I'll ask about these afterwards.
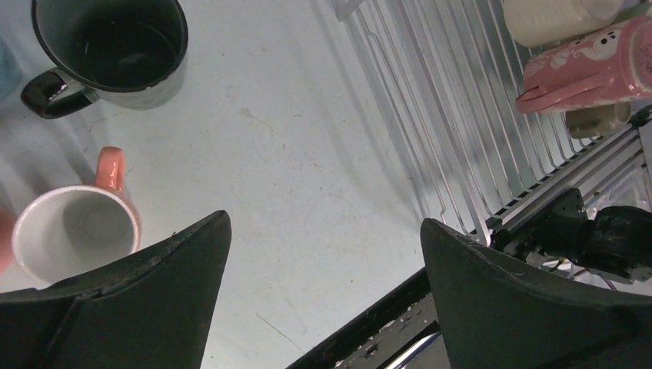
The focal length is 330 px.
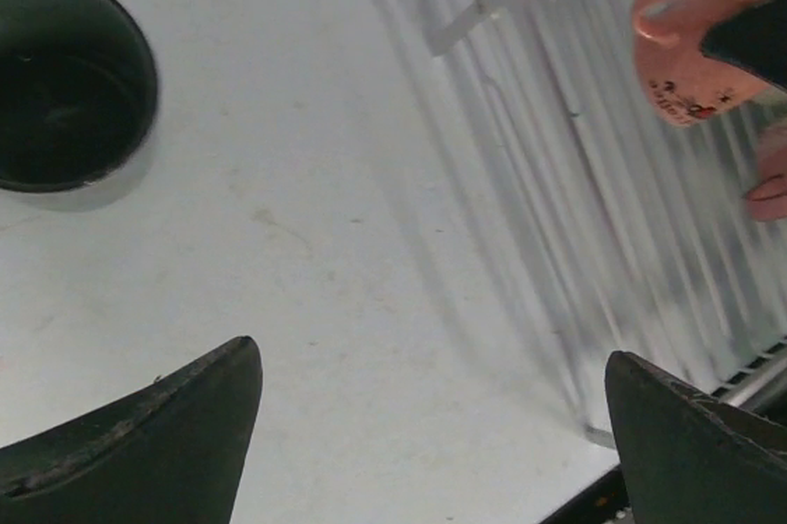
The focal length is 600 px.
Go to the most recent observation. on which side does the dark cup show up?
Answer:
Left.
